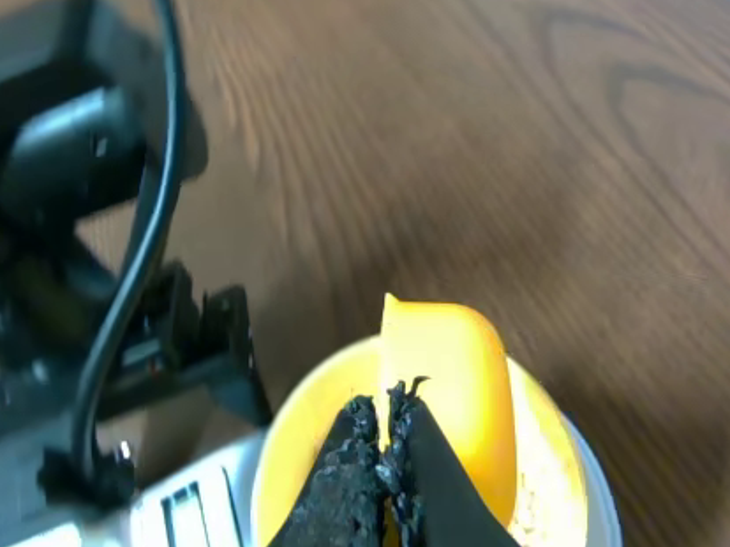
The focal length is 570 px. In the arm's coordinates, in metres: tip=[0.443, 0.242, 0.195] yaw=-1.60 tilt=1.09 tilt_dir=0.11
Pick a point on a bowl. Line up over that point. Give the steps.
Bowl: pixel (304, 443)
Going straight down, the gripper lands: below the image
Offset right in the image ≈ -0.059 m
Offset up in the image ≈ 0.046 m
Image right, in the arm's axes = (cos(yaw), sin(yaw)) = (cos(-1.60), sin(-1.60)) = (-0.029, -1.000)
Image up, in the arm's axes = (-sin(yaw), cos(yaw)) = (1.000, -0.029)
Move = offset right × image right + offset up × image up = -0.059 × (-0.029, -1.000) + 0.046 × (1.000, -0.029) = (0.048, 0.058) m
Target = tip + move = (0.443, 0.242) + (0.048, 0.058) = (0.491, 0.300) m
Distance to move = √(0.048² + 0.058²) = 0.075 m
Lined up before moving (within 0.02 m)? 0.075 ≥ 0.02, so no
